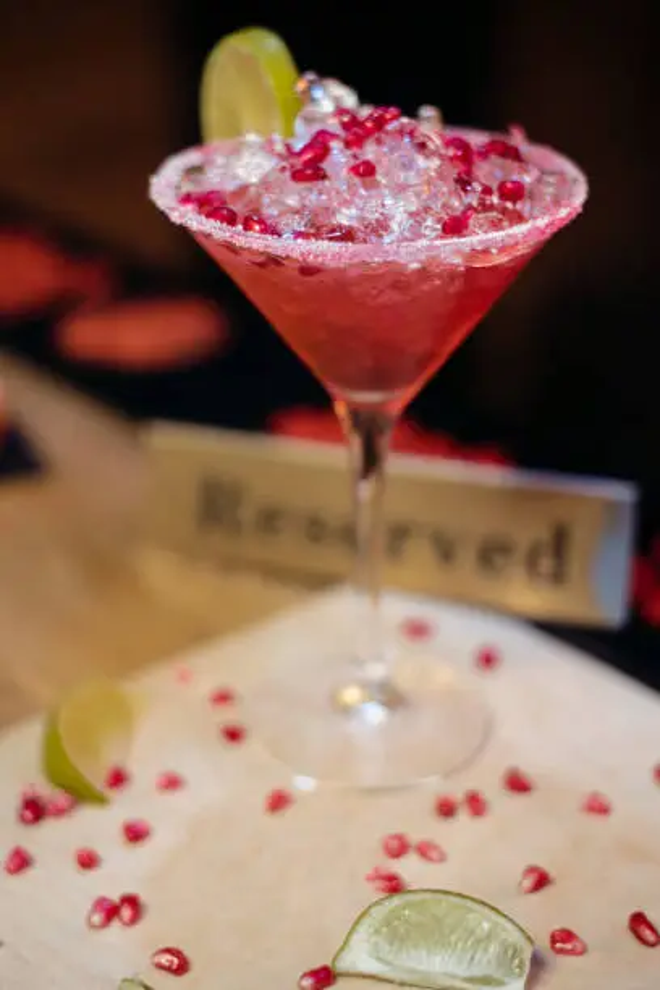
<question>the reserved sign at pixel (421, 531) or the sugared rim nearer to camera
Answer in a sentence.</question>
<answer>The sugared rim sits closer.</answer>
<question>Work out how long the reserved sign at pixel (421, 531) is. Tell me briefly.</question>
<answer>Approximately 14.9 centimeters.</answer>
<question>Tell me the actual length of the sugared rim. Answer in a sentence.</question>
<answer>I'd guess 10.2 centimeters.</answer>
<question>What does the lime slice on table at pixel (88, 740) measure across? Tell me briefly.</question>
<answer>Looks like 2.4 centimeters.</answer>
